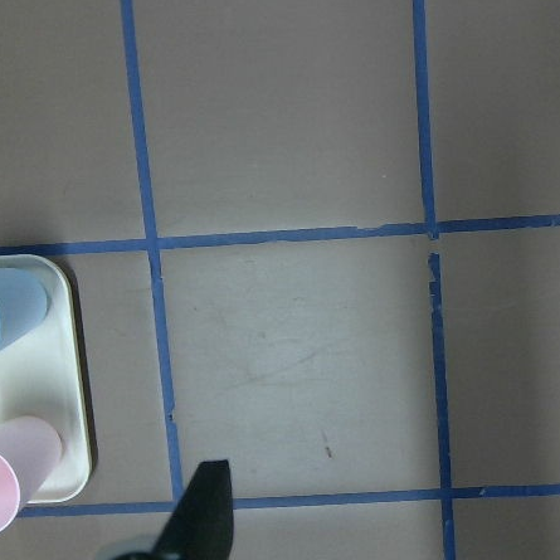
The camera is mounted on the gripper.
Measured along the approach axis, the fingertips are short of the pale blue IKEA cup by 27.4cm.
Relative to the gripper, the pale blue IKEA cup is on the left.
